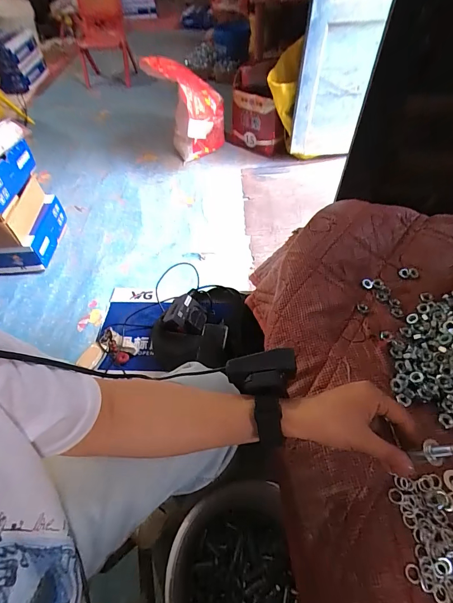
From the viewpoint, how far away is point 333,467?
0.38 metres

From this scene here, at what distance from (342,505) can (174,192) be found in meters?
1.39

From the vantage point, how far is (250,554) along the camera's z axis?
2.212 feet

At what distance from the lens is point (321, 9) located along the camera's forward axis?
3.532ft

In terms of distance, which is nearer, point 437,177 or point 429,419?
point 429,419

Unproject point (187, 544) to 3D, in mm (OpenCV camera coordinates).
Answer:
(-81, 498, 686)

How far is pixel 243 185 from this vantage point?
152.7 cm

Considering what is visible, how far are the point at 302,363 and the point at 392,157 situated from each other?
1.707ft

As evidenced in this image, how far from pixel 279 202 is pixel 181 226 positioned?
428 millimetres

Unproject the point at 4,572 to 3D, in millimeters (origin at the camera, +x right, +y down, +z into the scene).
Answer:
(-142, 173, 214)

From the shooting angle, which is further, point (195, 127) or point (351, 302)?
point (195, 127)

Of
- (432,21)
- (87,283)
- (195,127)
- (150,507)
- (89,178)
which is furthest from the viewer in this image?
(89,178)

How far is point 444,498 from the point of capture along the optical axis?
0.34 m

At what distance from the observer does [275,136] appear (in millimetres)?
1576

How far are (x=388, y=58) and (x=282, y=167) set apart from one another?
3.307 ft

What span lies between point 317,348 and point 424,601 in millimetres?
259

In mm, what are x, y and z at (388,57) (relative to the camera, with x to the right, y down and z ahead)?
(279, -420, 578)

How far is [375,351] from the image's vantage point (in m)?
0.44

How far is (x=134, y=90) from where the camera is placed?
6.879ft

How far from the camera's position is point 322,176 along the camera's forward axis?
143.1 cm

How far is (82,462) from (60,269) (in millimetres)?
1009

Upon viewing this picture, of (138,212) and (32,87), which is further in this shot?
(32,87)

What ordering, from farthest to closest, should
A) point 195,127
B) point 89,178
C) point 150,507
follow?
point 89,178 > point 195,127 > point 150,507
